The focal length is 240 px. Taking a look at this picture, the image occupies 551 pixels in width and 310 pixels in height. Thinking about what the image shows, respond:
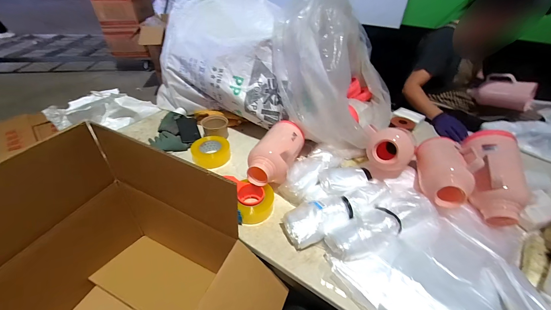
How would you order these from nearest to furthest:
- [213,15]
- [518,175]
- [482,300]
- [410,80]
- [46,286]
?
[482,300]
[46,286]
[518,175]
[213,15]
[410,80]

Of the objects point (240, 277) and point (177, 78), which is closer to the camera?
point (240, 277)

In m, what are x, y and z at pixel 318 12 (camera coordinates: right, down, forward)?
(0.138, -0.452, 0.758)

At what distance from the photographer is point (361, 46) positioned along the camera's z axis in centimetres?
128.5

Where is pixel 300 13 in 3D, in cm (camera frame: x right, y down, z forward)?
(8.9, -49.1, 83.1)

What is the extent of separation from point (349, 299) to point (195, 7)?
4.054 feet

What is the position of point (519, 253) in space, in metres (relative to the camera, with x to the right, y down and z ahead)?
(0.670, 0.269, 0.653)

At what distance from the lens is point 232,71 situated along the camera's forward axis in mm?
903

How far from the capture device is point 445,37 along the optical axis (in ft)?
4.34

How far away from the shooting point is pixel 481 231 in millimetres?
674

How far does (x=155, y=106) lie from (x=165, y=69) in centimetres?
21.5

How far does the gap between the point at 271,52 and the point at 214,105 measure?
332 millimetres

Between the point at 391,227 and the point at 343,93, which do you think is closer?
the point at 391,227

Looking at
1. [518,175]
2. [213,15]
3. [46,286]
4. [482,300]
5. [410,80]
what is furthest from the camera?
[410,80]

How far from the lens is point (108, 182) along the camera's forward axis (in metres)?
0.67

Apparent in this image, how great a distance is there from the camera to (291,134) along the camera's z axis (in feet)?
2.63

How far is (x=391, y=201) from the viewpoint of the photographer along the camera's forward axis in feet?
2.17

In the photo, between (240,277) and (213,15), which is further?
(213,15)

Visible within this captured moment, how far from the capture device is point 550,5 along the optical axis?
142.4 cm

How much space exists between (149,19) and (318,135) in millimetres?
2101

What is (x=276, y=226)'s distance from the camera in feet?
2.17

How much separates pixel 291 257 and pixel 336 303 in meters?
0.14

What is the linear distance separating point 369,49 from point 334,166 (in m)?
0.84
